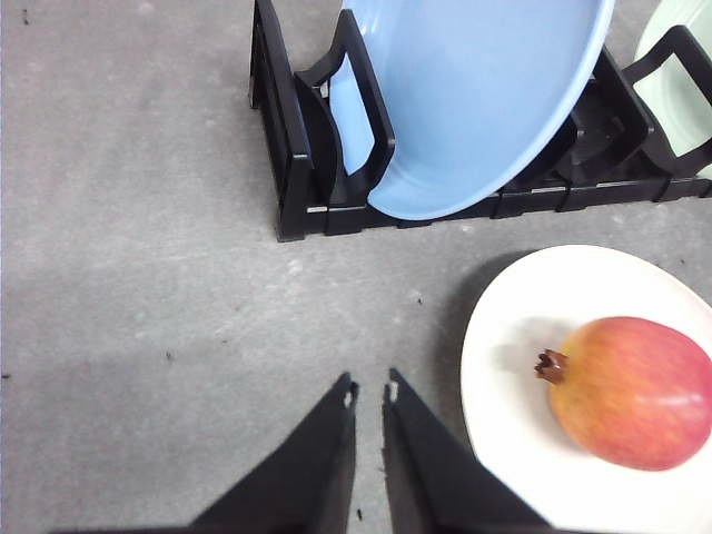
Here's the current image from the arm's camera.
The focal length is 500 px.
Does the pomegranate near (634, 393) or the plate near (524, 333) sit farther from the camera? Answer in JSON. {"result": "plate"}
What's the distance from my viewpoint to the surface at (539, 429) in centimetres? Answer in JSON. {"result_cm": 29.6}
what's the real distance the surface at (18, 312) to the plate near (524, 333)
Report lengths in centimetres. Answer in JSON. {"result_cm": 28.7}
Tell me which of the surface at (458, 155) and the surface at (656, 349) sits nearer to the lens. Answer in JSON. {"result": "surface at (656, 349)"}
